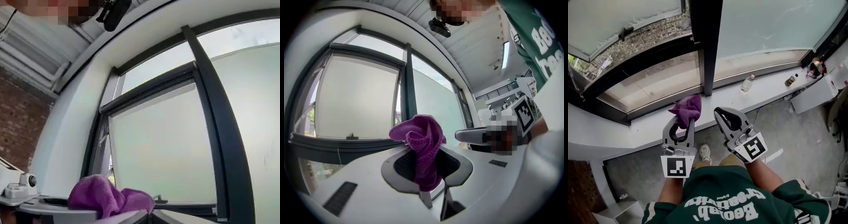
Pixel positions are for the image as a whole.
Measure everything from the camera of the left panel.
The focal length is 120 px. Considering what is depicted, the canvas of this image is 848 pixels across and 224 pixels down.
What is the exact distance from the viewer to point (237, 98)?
1.742 feet

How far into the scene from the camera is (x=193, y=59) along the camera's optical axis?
2.740 feet

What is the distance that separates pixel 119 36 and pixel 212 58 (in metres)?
0.95

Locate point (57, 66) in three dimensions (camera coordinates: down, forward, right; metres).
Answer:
(-0.788, 1.858, -1.308)

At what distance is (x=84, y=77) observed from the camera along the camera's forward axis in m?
1.14

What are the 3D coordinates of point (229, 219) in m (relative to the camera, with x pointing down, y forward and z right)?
(0.304, 0.216, 0.272)

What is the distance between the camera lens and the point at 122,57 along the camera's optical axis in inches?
57.99

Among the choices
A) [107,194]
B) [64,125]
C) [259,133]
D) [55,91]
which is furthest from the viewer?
[55,91]

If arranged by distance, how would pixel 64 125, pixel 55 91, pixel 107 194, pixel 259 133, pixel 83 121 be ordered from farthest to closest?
pixel 55 91 > pixel 83 121 > pixel 64 125 > pixel 259 133 > pixel 107 194

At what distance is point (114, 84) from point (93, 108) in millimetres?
426

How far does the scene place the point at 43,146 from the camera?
3.173ft

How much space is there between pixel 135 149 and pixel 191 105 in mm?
486

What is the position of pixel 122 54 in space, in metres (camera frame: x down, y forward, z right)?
(-0.669, 1.439, -0.203)

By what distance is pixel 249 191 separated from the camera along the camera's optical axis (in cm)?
22.8

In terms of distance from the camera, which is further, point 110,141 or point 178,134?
point 110,141

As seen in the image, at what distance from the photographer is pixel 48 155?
0.71 metres

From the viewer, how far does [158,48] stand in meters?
1.31

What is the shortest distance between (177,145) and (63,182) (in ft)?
2.50

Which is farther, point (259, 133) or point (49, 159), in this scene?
point (49, 159)

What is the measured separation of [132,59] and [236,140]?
1417mm

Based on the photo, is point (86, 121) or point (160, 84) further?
point (86, 121)

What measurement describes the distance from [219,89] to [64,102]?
1273 millimetres

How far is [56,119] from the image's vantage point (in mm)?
1047
